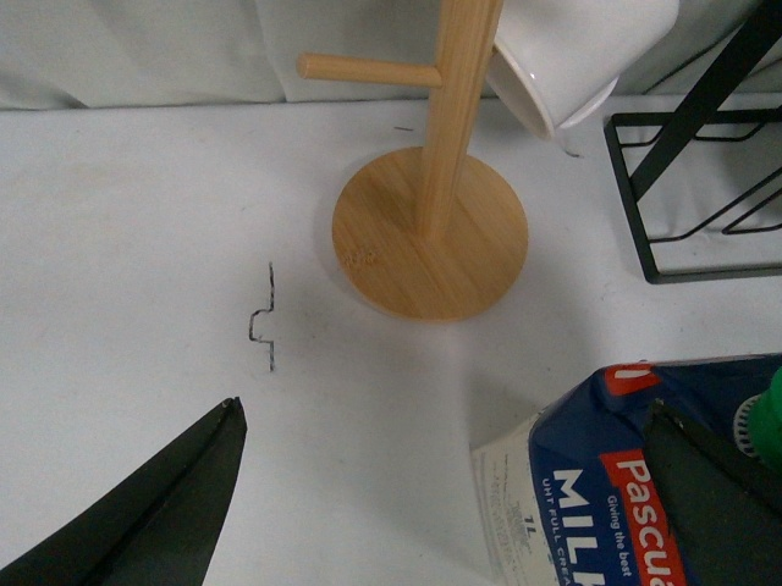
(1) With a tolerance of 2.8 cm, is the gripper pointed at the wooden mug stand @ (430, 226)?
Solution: no
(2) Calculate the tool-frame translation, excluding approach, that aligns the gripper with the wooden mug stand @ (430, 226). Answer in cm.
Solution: 1.5 cm right, 3.8 cm down
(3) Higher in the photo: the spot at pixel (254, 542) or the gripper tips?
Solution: the gripper tips
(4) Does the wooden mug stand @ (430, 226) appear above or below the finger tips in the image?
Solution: above
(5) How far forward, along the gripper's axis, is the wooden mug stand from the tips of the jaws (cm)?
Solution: 19.6 cm
